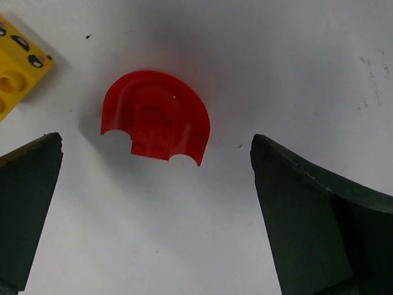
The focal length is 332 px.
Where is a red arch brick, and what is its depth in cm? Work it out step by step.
Position in the image: (155, 115)
Edge pixels: (102, 104), (210, 125)
Size in pixels = sqrt((210 - 102)^2 + (125 - 104)^2) = 110 px
True size ≈ 4.8 cm
Depth = focal length * true size / size in pixels = 332 * 4.8 / 110 = 14.5 cm
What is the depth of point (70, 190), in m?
0.19
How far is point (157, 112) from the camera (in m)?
0.14
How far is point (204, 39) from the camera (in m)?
0.14
